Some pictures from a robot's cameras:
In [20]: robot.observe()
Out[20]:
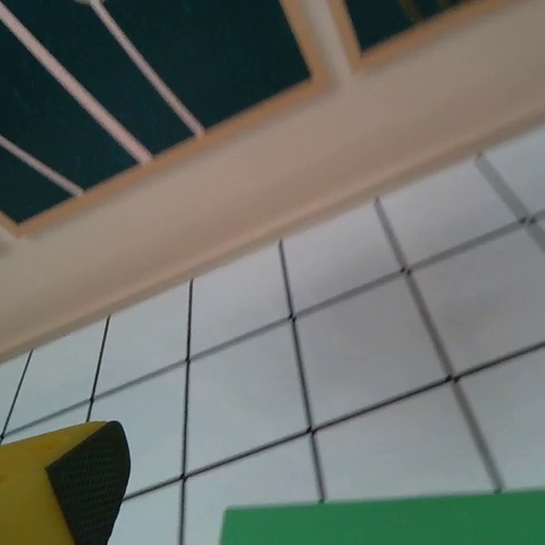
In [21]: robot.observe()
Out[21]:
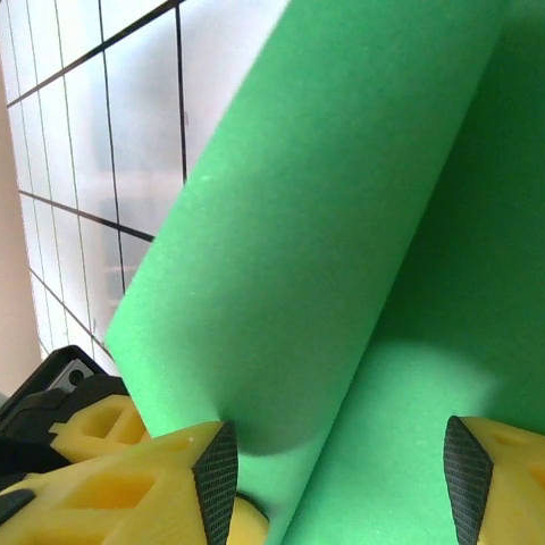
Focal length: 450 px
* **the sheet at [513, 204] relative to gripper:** 1.3 inches to the right, 1.9 inches up, 0.5 inches forward
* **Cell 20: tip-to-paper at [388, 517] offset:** 1.2 inches to the right, 6.3 inches down, 3.8 inches forward
